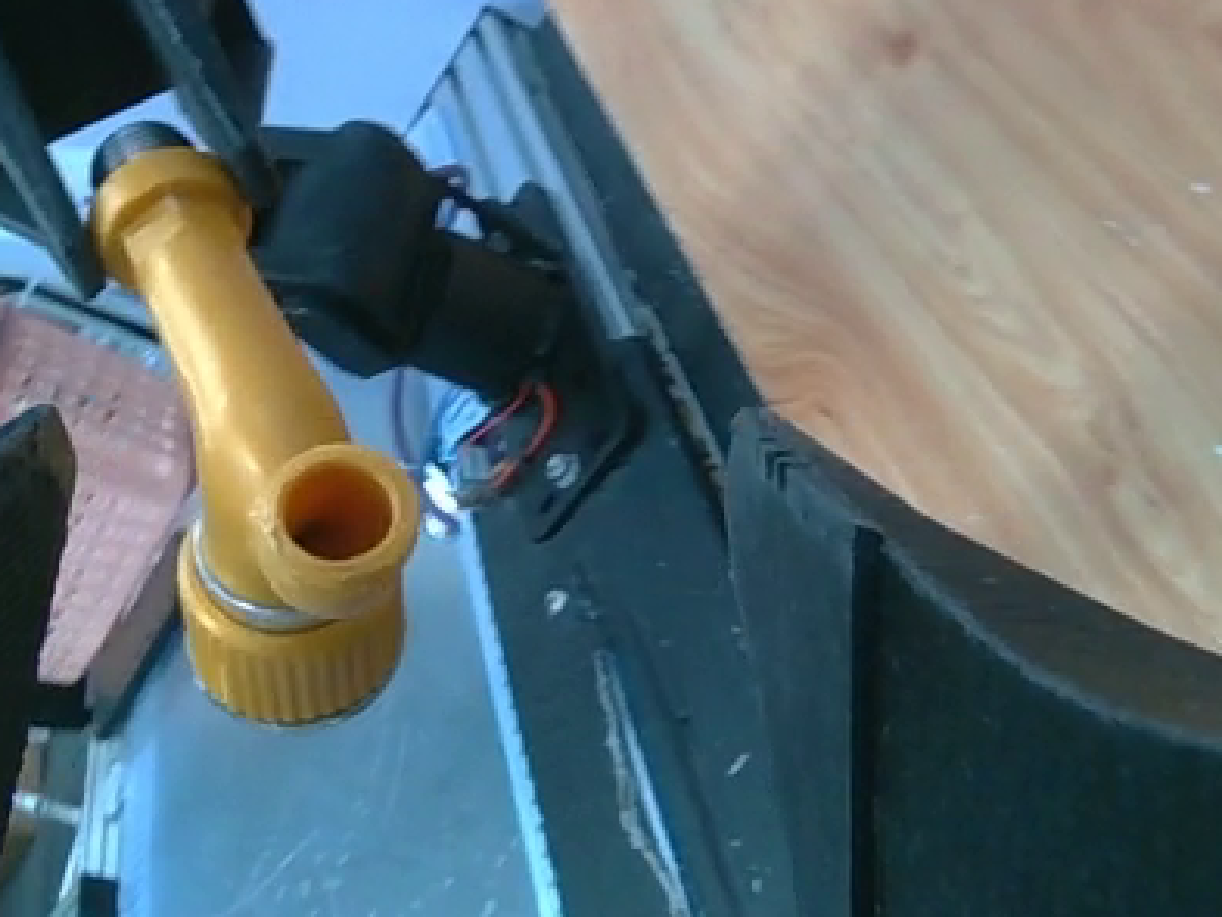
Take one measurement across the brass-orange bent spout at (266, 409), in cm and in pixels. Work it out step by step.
Real size ≈ 9.3 cm
Endpoints: (209, 156), (335, 714)
Apparent size = √((335 - 209)² + (714 - 156)²) = 572 px
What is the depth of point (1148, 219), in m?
0.344
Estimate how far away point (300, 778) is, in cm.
64.5
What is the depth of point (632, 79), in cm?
63.5
